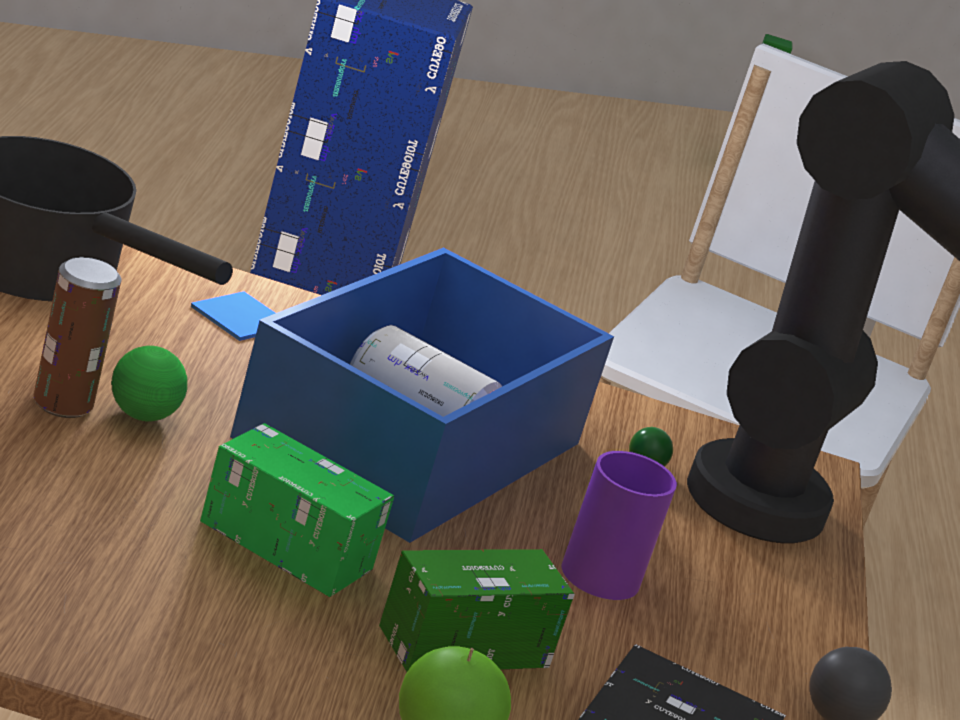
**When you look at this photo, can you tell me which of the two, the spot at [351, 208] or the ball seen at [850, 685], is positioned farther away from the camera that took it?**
the spot at [351, 208]

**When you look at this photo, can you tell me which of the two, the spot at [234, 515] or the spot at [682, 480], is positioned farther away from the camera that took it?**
the spot at [682, 480]

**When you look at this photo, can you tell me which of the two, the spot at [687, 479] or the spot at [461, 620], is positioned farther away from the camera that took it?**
the spot at [687, 479]

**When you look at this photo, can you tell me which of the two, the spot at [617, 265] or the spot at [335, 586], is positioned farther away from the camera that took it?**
the spot at [617, 265]

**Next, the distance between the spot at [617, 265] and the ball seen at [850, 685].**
about 2.87 metres

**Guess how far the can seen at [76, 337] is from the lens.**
about 1.84 metres

